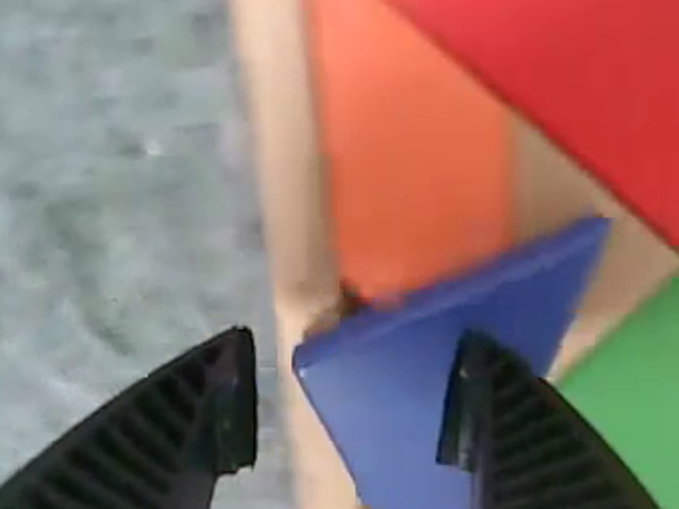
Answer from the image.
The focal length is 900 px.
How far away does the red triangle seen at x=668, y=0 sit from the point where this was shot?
approximately 11.8 cm

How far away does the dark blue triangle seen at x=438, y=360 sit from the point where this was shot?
approximately 12.7 cm

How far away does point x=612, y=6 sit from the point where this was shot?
approximately 11.8 cm

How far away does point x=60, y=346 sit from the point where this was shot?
approximately 15.1 cm

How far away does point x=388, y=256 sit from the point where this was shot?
approximately 13.3 cm

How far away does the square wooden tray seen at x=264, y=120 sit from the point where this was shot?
approximately 12.8 cm

